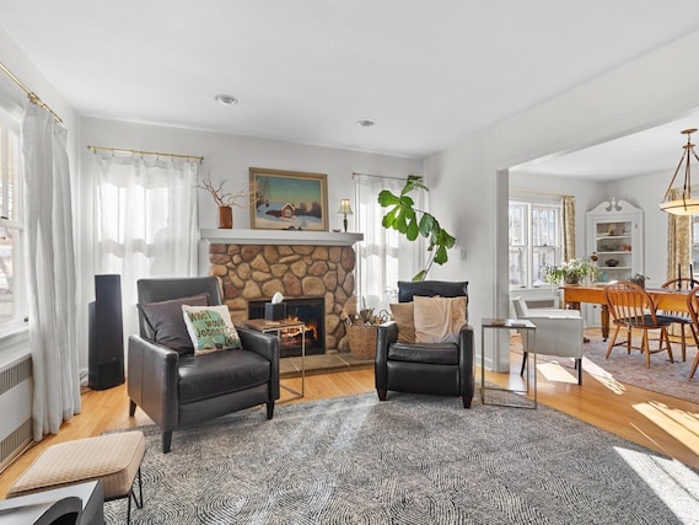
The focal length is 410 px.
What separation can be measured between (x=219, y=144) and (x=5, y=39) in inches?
80.0

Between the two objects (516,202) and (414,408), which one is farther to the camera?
(516,202)

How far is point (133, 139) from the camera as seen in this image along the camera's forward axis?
4.14 metres

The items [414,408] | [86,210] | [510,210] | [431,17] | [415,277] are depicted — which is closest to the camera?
[431,17]

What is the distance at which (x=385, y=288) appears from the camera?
5.26 m

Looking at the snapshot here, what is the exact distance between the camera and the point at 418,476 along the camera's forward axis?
2.14 m

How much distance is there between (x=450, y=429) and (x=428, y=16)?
101 inches

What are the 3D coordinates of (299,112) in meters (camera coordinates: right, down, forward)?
(-0.47, -1.41, 3.88)

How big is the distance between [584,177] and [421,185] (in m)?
3.41

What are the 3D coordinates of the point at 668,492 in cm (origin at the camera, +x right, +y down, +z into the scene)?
(154, 111, 195)

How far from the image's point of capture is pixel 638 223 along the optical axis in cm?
657

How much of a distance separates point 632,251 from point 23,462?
7.90m

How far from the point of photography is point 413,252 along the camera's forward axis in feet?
17.8

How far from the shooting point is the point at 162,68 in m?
3.01

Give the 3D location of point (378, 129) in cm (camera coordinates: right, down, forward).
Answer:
(32, -142, 438)

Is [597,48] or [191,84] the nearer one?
[597,48]

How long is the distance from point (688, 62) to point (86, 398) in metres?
5.01

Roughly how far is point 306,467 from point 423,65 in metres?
2.75

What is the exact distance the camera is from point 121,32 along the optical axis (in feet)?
8.38

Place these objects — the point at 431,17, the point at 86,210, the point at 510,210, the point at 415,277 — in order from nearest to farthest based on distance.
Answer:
the point at 431,17
the point at 86,210
the point at 415,277
the point at 510,210

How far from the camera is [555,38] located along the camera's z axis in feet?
8.50

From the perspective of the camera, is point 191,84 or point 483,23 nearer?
point 483,23

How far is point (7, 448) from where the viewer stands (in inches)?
94.3
